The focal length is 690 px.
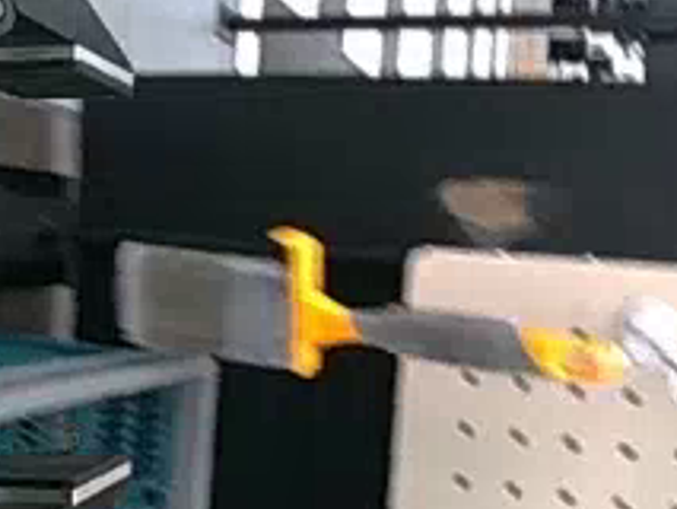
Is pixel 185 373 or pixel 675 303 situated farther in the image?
pixel 185 373

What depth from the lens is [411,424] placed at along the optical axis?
38.7 centimetres

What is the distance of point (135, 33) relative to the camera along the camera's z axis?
5.552 feet

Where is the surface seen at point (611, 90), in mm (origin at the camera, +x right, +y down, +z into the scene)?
(165, -99, 400)

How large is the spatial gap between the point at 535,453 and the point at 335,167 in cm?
22.0

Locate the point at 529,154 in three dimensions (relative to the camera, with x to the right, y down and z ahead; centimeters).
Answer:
(11.7, -6.2, 41.3)

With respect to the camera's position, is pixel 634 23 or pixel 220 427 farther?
pixel 634 23

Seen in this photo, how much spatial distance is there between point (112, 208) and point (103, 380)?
20.9cm

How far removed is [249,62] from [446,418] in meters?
1.95

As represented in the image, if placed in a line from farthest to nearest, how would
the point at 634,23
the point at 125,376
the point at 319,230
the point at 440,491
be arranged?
1. the point at 634,23
2. the point at 319,230
3. the point at 440,491
4. the point at 125,376

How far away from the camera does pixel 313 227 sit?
46.1 centimetres

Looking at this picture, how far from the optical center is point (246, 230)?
479mm

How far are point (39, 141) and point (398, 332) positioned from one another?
1.042ft

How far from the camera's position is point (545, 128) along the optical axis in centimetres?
41.1

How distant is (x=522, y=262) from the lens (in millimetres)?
367

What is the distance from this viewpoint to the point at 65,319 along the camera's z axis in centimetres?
52.2

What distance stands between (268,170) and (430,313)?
0.689ft

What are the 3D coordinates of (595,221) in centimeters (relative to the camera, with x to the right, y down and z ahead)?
(15.4, -2.0, 39.5)

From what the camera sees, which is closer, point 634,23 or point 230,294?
point 230,294

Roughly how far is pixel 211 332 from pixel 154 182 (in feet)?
0.67

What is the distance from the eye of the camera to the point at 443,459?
0.38 metres

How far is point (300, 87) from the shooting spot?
0.47 meters

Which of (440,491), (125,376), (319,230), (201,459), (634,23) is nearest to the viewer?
(125,376)
